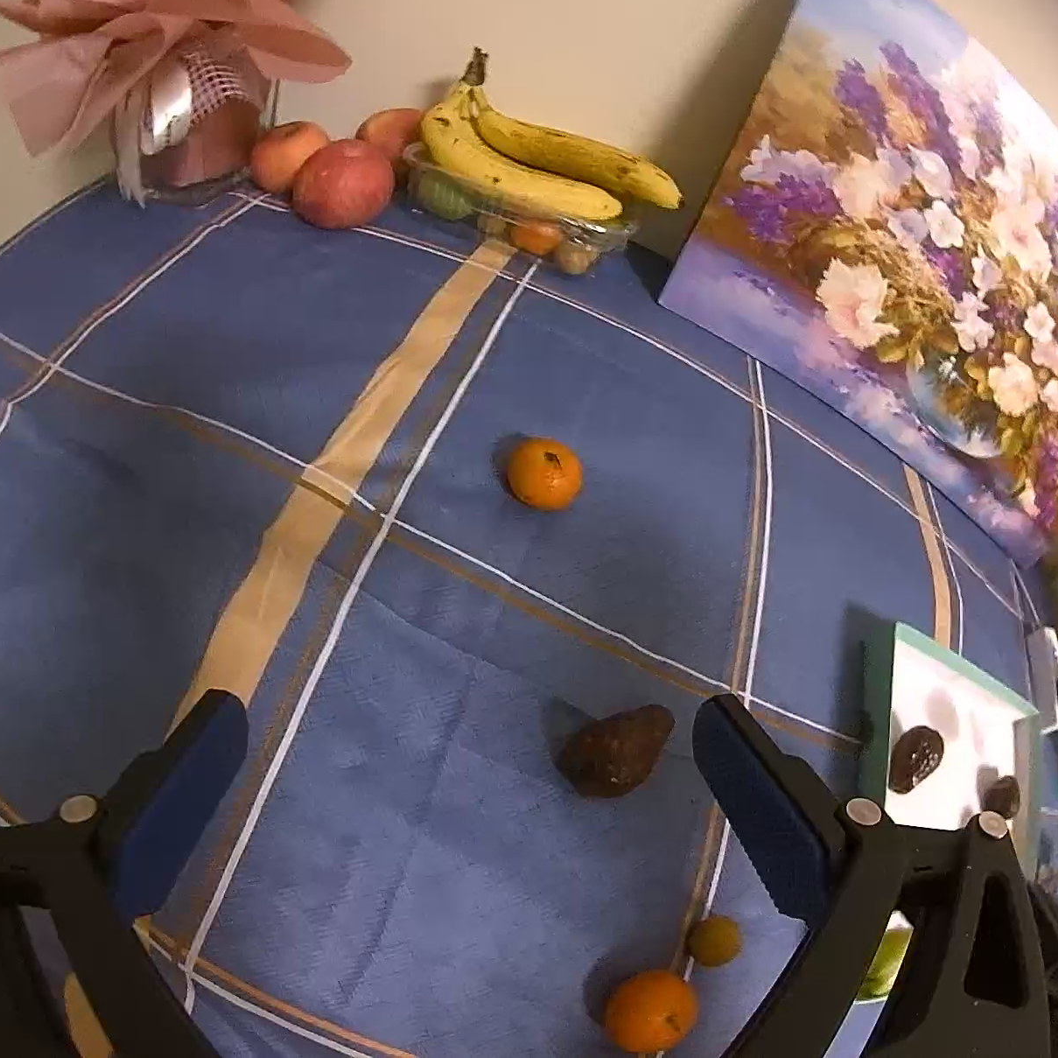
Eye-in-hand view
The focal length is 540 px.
Would the dark brown avocado have a smaller row number than the small brown fruit at (713, 941) in an image array where row 0 is the top?
A) yes B) no
=> A) yes
From the camera's view, can you rule out the orange at (545, 472) being to the right of the small brown fruit at (713, 941)?
A) yes B) no
=> A) yes
If a cursor that belongs on the orange at (545, 472) sat on the small brown fruit at (713, 941) instead, which way would it be off, left or right?
A) left B) right
=> B) right
If y coordinates were measured upward from the bottom edge of the photo, which of the small brown fruit at (713, 941) or the dark brown avocado would have the larger y?
A) the small brown fruit B) the dark brown avocado
=> B) the dark brown avocado
